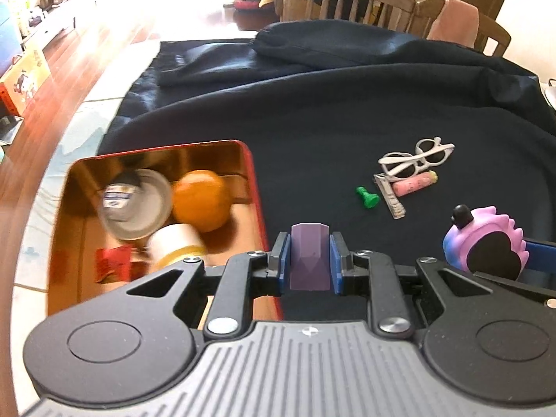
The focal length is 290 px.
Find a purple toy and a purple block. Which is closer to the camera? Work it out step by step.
Purple toy: pixel (482, 241), depth ~ 11.9 cm
Purple block: pixel (309, 237), depth ~ 14.1 cm
Depths: 11.9 < 14.1
Closer to the camera: purple toy
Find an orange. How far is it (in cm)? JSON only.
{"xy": [202, 201], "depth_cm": 22.3}
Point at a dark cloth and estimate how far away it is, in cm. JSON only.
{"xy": [319, 98], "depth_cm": 36.5}
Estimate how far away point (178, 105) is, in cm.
31.5
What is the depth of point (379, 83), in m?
0.385
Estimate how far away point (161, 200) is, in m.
0.244
